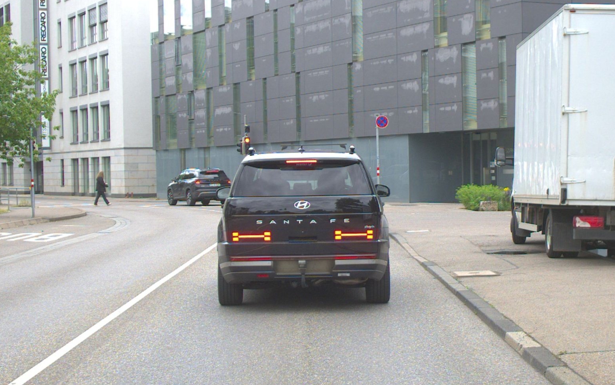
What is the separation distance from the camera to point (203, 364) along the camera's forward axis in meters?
10.6

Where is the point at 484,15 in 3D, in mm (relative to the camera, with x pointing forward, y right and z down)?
(49691, 6493, -6441)

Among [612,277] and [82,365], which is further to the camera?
[612,277]

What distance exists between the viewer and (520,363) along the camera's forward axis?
34.4ft

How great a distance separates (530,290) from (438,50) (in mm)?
38255

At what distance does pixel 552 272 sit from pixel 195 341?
7023 millimetres

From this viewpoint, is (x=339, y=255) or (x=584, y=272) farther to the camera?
(x=584, y=272)

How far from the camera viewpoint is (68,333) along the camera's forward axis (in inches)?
508

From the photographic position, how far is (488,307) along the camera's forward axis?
45.6ft

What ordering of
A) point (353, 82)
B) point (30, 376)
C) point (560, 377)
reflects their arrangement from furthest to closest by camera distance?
point (353, 82) > point (30, 376) > point (560, 377)

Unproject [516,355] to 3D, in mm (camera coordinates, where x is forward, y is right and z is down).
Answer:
(11020, 1698, 1314)

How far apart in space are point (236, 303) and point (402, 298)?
5.81ft

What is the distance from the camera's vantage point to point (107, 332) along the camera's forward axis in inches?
509

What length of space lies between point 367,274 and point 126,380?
4353 millimetres

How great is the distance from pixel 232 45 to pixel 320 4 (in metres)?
11.6

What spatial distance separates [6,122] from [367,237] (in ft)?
108

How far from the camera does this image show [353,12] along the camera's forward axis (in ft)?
196

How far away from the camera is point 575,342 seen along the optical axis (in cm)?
1098

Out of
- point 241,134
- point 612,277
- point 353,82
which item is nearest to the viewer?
point 612,277

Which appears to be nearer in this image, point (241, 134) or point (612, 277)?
point (612, 277)

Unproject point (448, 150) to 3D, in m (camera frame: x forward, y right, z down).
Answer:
(55.02, 5.73, -1.68)

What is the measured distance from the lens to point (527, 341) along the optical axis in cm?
1119

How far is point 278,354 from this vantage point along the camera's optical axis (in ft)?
36.8
